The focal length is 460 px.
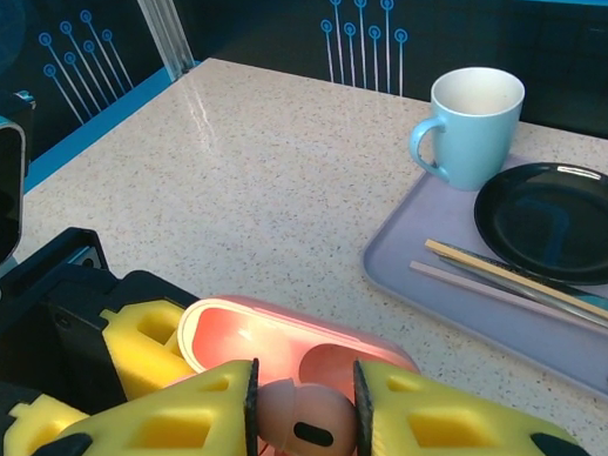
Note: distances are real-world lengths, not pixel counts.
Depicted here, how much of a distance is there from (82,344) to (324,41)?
1.947 feet

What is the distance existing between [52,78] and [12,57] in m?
0.06

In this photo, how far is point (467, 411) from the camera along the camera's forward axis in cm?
7.0

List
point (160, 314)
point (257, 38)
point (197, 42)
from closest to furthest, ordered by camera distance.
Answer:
point (160, 314)
point (257, 38)
point (197, 42)

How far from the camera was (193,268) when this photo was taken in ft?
1.57

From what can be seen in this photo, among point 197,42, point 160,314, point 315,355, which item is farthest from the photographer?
point 197,42

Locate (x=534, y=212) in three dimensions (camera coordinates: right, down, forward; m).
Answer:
(0.218, -0.015, 0.433)

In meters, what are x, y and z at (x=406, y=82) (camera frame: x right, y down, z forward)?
(0.138, -0.194, 0.610)

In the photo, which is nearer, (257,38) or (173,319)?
(173,319)

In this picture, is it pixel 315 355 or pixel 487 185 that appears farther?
pixel 487 185

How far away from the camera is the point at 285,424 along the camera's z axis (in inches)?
3.31

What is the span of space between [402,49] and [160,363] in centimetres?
55.2

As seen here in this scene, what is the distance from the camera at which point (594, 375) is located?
0.34 meters

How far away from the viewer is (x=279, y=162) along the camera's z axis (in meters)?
0.57

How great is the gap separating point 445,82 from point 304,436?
1.415ft

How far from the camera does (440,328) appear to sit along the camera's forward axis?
38.9 centimetres

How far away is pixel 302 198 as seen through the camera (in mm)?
523

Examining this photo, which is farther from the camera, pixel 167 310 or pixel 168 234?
pixel 168 234

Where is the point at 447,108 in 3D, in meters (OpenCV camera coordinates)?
(0.144, -0.120, 0.458)

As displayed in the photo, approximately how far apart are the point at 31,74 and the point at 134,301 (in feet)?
2.16

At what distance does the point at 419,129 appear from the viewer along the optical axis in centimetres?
41.9

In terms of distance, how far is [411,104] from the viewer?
2.003 feet

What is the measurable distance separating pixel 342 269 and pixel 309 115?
0.881ft
